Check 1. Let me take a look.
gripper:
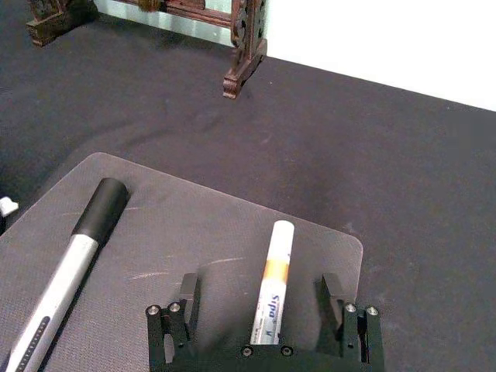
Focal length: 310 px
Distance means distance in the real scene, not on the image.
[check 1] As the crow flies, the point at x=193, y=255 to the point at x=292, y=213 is 7.7 centimeters.
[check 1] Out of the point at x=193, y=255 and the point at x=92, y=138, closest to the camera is the point at x=193, y=255.
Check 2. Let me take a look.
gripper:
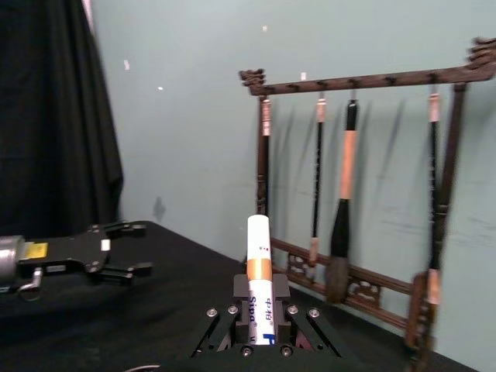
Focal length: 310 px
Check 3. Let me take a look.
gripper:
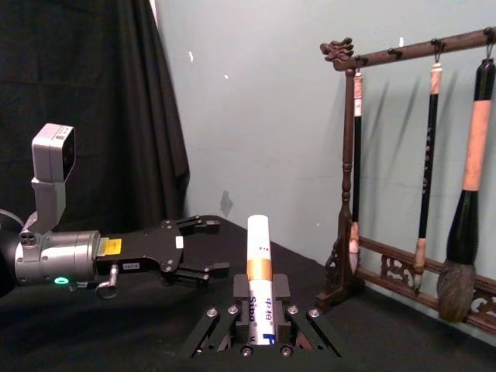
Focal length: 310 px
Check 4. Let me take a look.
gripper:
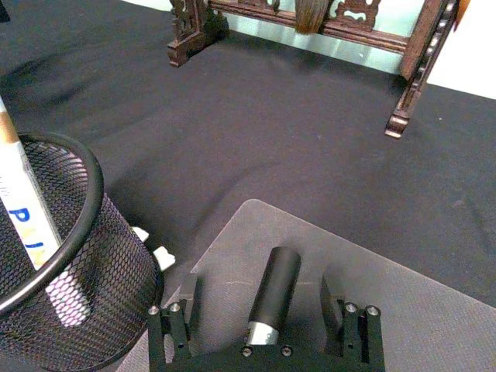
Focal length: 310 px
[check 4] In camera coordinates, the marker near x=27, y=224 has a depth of 13.6 centimeters.
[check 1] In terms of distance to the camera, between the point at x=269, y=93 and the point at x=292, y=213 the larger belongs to the point at x=269, y=93.
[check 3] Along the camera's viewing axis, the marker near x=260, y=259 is 16.4 centimeters out.
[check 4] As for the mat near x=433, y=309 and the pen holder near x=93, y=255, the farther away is the mat.
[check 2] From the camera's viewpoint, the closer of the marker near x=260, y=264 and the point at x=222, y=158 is the marker near x=260, y=264.
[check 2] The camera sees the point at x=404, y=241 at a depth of 39.1 centimeters.
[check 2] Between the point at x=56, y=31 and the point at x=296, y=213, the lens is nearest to the point at x=296, y=213.
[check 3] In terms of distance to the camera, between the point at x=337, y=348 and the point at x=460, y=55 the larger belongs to the point at x=460, y=55.
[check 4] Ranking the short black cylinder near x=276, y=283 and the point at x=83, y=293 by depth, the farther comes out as the short black cylinder near x=276, y=283.
